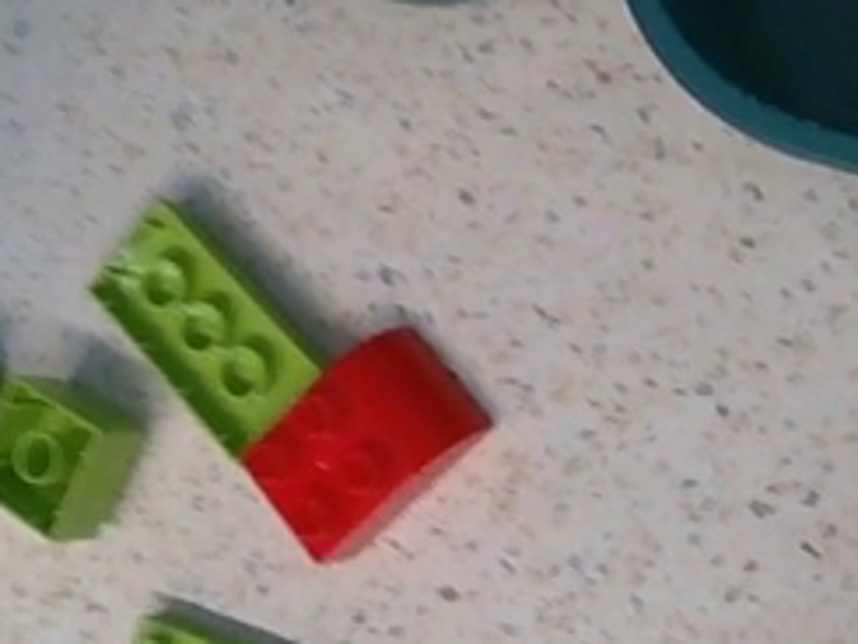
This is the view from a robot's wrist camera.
Please check if the red lego at x=383, y=421's width goes beyond 3 inches.
a. No
b. Yes
a
Compute the real length of the red lego at x=383, y=421.
a. 2 inches
b. 3 inches
a
